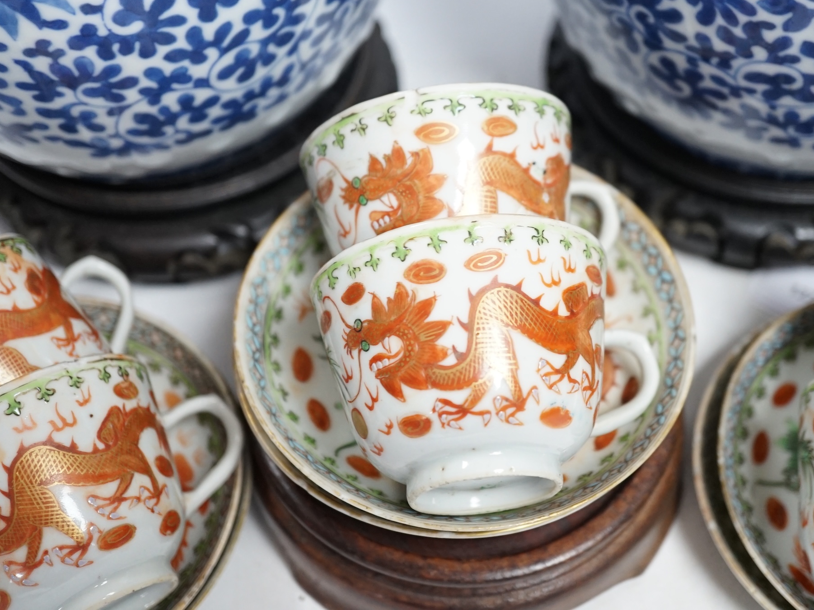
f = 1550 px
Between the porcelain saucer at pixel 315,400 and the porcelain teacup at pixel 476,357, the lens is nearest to the porcelain teacup.
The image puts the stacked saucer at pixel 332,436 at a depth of 46.1 cm.
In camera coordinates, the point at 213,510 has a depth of 46.5 cm.
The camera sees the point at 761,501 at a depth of 46.0 cm.
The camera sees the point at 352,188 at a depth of 44.1 cm.
